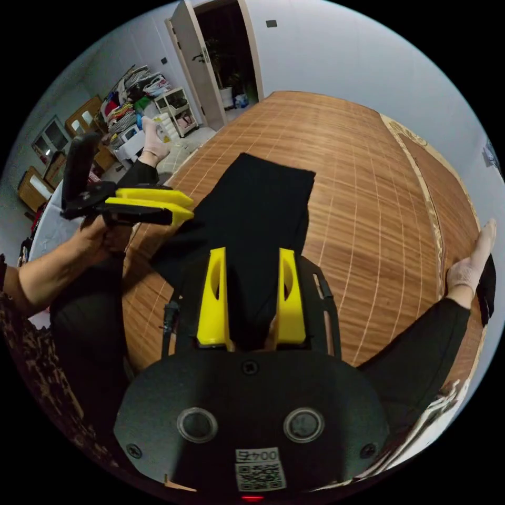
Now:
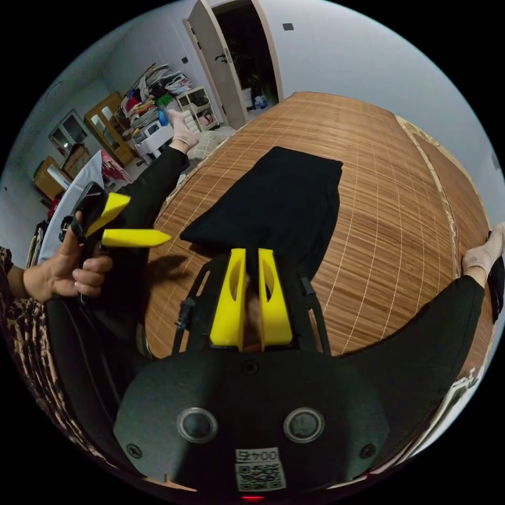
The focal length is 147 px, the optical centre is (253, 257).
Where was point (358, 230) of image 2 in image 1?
[329, 265]
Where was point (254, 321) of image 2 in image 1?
hidden
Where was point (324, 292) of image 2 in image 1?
hidden
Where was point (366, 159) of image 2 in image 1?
[345, 171]
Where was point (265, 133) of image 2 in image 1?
[235, 143]
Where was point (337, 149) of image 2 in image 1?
[313, 159]
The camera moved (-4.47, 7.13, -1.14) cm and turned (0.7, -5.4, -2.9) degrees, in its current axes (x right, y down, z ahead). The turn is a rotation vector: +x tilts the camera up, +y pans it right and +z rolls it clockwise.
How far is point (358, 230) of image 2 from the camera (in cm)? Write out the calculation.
Same point in image 1: (329, 265)
Lens distortion: too large to triangulate
Depth by eye ≈ 22.5 cm
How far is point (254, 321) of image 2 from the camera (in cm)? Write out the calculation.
Same point in image 1: hidden, so can't triangulate
Depth by eye ≈ 20.9 cm
